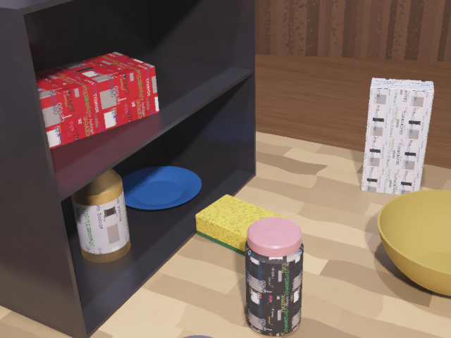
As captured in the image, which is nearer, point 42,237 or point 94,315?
point 42,237

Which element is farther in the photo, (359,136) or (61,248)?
(359,136)

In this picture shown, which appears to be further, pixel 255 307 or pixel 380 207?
pixel 380 207

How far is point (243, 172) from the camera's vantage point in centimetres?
99.4

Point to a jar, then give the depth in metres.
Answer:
(273, 275), 0.607 metres

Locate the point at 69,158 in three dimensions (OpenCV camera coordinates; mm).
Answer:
(-177, -12, 645)

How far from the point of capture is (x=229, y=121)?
96.6 centimetres

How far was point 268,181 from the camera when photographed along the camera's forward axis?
974mm

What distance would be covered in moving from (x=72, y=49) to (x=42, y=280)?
344 millimetres

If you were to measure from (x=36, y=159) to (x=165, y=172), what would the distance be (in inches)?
17.12

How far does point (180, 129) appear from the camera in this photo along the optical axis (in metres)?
1.027

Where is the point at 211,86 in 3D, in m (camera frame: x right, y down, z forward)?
(-0.020, -0.122, 0.841)

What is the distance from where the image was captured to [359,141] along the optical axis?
256.8 cm

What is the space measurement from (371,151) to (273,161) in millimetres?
200

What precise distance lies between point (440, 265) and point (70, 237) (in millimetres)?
517

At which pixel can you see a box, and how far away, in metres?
(95, 96), 0.684 metres

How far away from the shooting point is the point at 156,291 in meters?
0.732

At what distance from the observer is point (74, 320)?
64.5 cm

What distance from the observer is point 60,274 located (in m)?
0.619
